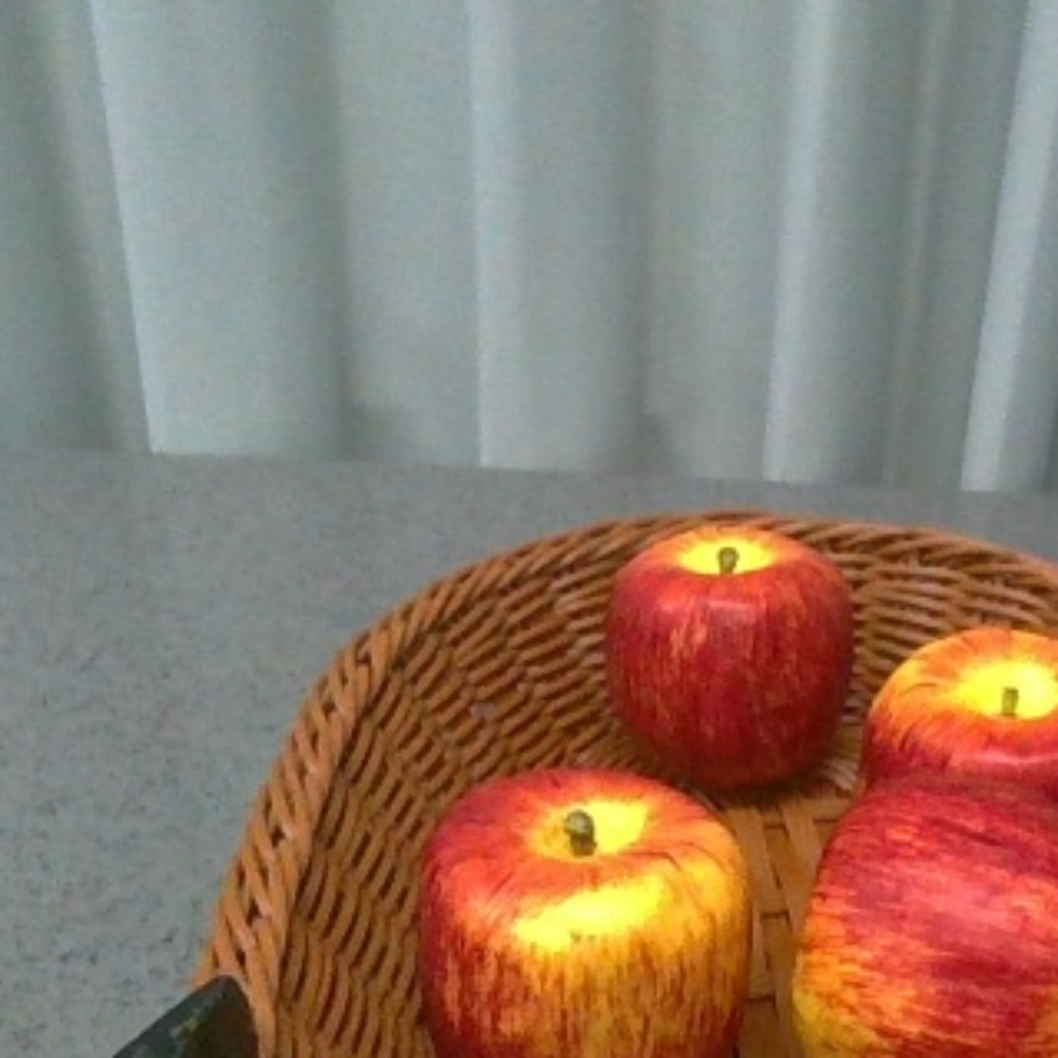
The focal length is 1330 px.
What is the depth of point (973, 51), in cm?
58.7
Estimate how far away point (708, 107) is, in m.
0.606
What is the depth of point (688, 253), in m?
0.642
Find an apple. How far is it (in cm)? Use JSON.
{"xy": [585, 897], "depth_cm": 23.9}
